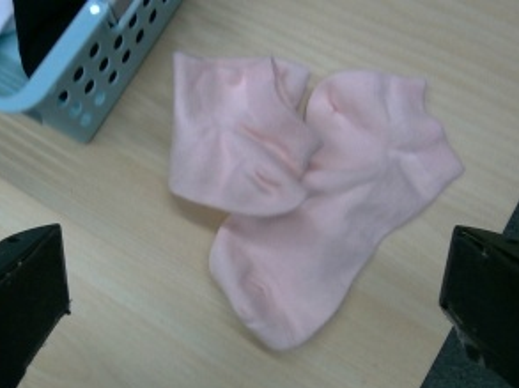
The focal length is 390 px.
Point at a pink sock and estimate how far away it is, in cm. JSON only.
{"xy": [289, 259], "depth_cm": 23.2}
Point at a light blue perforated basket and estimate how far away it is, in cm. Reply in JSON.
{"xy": [68, 96], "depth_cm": 20.0}
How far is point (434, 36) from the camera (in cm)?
23.9
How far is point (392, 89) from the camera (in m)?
0.238
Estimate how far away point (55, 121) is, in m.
0.204
